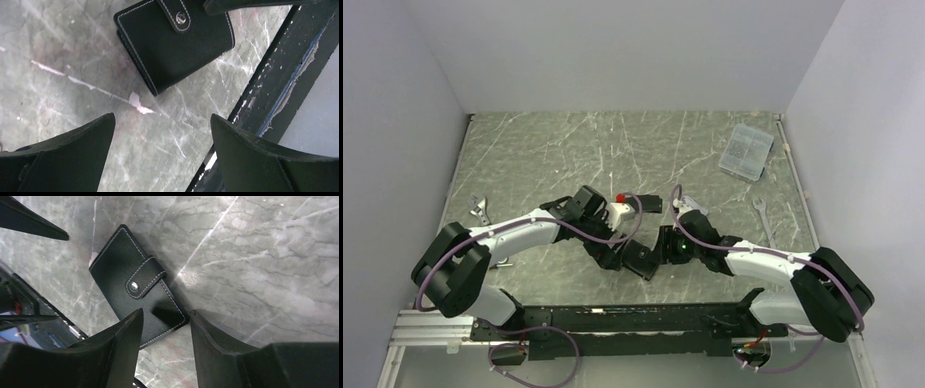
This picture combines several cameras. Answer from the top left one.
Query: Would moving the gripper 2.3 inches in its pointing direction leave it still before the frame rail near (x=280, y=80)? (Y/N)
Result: Y
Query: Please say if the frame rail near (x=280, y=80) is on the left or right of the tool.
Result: right
